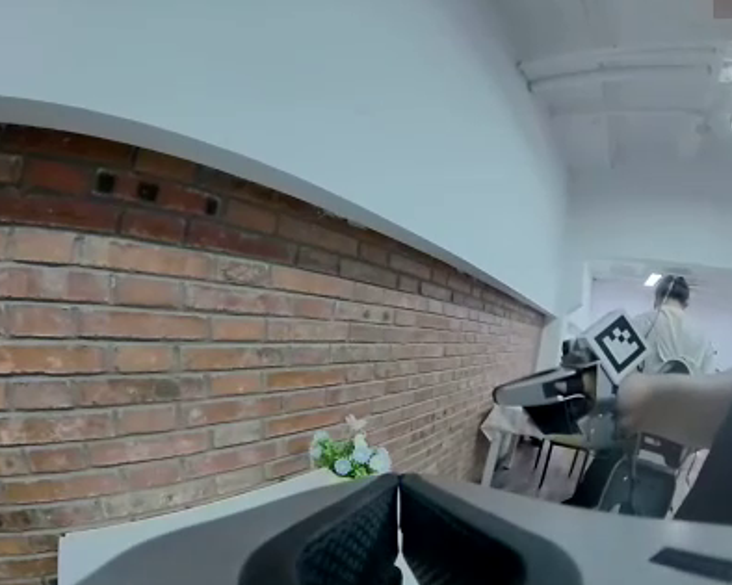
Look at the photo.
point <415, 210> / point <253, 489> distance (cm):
82.3
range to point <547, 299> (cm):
206.7
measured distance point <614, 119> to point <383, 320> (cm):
312.7
